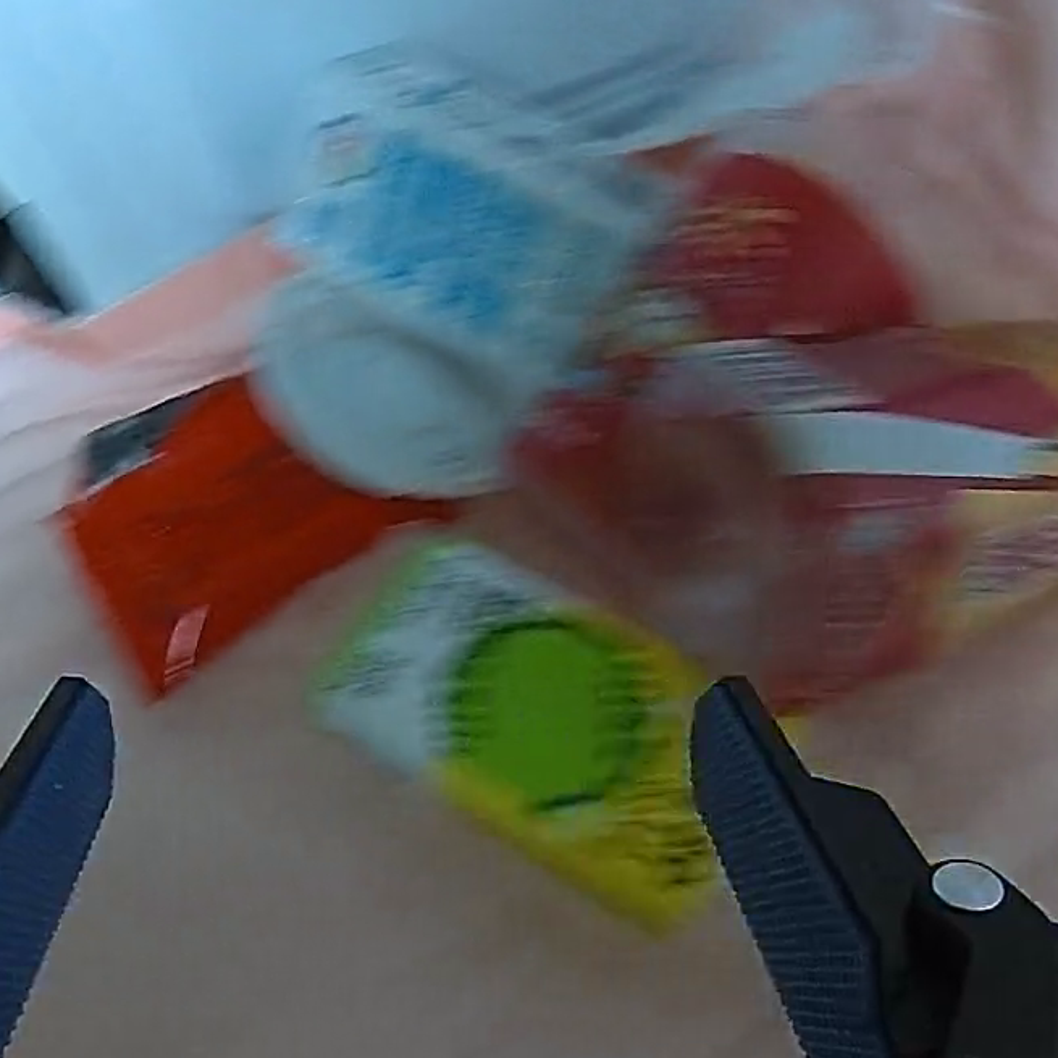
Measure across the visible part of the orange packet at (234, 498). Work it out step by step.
True size ≈ 6.7 cm
Edges: (176, 405), (295, 595)
Size in the image = √((295 − 176)² + (595 − 405)²) = 224 px
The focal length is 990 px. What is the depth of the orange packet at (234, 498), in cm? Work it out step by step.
Distance = focal length × true size ÷ size in the image = 990 × 6.7 ÷ 224 = 29.6 cm
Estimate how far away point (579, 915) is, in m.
0.20
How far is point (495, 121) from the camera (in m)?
0.26
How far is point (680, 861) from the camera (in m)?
0.16
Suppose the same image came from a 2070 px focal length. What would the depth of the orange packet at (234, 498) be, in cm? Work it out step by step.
Distance = focal length × true size ÷ size in the image = 2070 × 6.7 ÷ 224 = 61.9 cm
